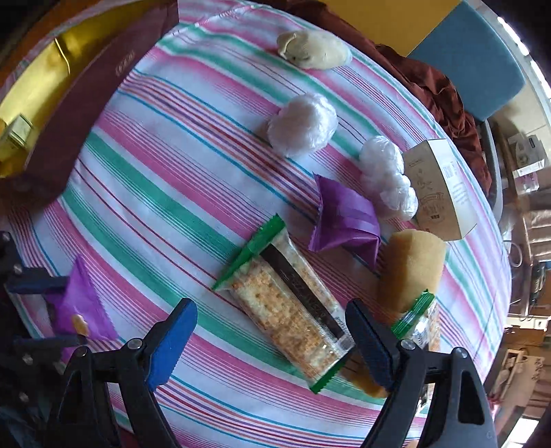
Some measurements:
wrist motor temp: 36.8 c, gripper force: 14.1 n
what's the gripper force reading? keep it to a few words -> 14.1 n
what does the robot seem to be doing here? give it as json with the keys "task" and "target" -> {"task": "reaching to pick up an item", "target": "clear packet with green ends"}
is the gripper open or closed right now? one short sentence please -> the gripper is open.
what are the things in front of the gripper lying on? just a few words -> a colorful striped cloth
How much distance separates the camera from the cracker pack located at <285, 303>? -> 125 millimeters.
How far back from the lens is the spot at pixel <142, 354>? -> 58 millimeters.
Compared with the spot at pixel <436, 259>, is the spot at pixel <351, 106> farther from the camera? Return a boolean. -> True
